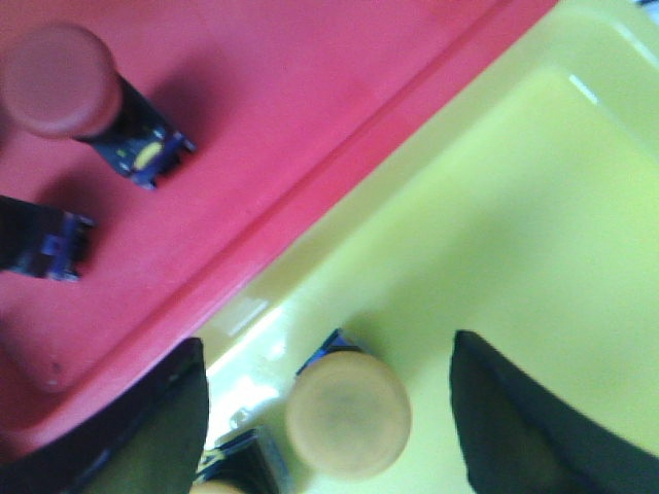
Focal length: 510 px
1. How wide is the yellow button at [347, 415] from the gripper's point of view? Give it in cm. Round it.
4 cm
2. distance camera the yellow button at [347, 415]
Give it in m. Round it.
0.15 m
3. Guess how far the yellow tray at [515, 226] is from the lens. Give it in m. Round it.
0.23 m
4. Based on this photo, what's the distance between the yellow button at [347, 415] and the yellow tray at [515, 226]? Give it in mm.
124 mm
